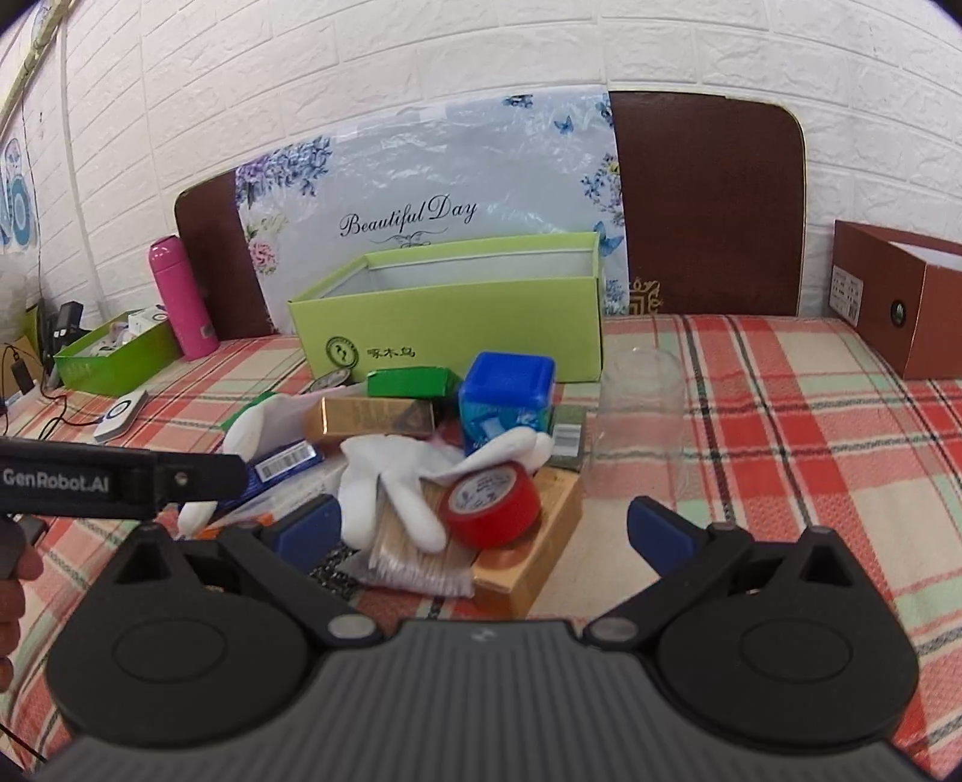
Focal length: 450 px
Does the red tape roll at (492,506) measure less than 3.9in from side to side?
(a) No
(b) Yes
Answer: (b) Yes
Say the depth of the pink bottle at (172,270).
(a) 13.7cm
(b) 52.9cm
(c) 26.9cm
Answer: (b) 52.9cm
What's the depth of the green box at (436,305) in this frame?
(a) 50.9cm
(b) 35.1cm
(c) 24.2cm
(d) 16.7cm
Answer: (b) 35.1cm
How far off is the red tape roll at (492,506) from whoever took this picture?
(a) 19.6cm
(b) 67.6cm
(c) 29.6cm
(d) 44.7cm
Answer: (a) 19.6cm
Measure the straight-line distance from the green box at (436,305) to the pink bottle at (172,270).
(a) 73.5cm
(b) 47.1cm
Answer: (b) 47.1cm
